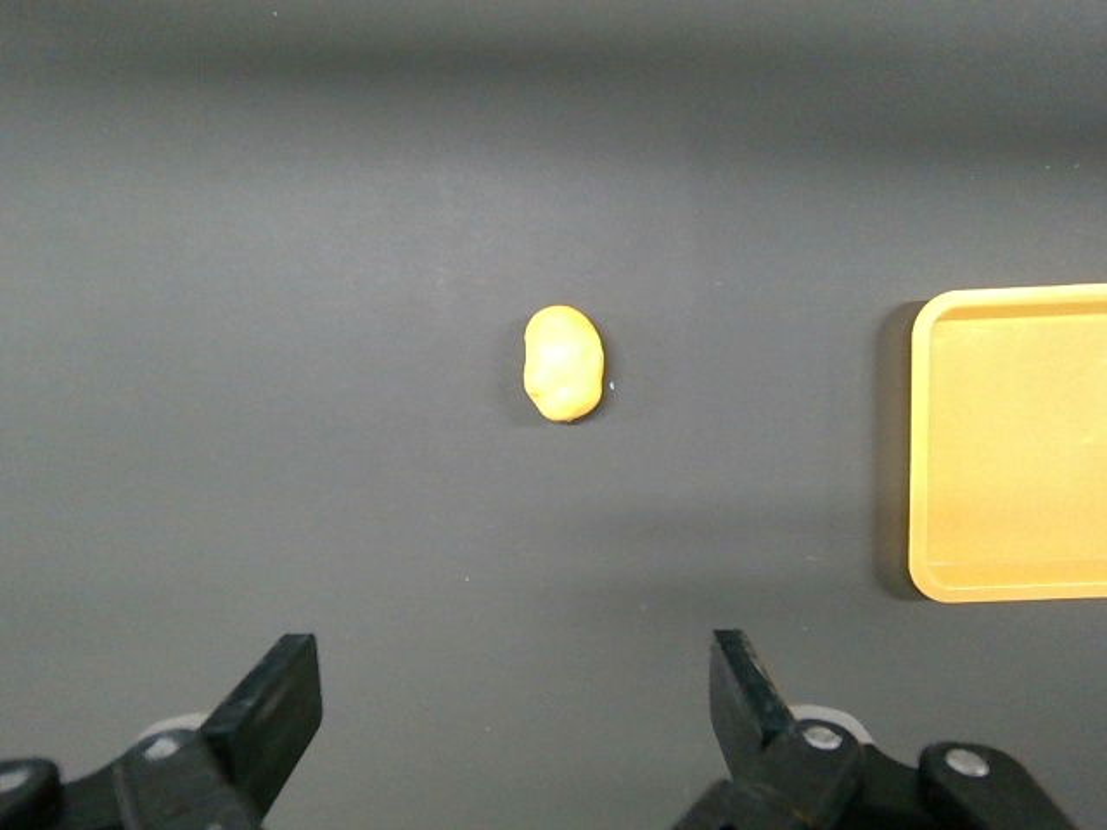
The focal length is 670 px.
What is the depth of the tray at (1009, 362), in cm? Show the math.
True span ≈ 26.1 cm
Opposite edges: (1007, 289), (1007, 599)
Apparent span = 599 - 289 = 310 px
Depth = focal length × true span / apparent span = 670 × 26.1 / 310 = 56.4 cm
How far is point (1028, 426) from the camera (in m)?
0.573
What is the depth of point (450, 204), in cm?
56.7
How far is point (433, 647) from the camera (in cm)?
60.9
